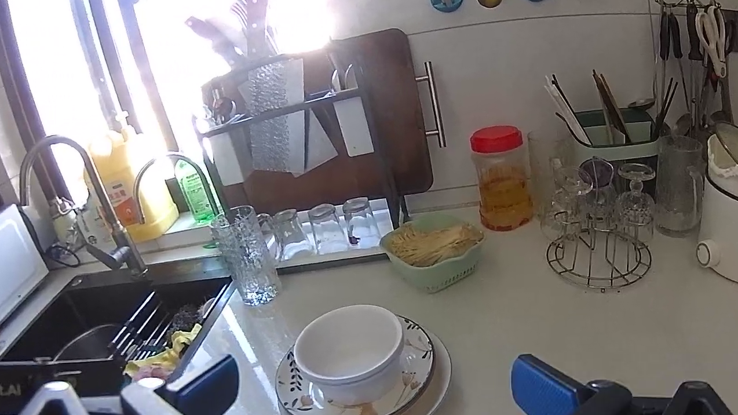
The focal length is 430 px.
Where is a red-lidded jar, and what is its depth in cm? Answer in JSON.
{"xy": [499, 152], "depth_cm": 67.9}
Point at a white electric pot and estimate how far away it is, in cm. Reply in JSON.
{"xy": [727, 246], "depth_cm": 44.9}
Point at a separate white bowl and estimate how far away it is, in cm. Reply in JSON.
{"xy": [351, 348], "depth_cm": 49.1}
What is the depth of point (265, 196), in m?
0.786
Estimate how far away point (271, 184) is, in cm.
77.4
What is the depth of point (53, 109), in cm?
99.9
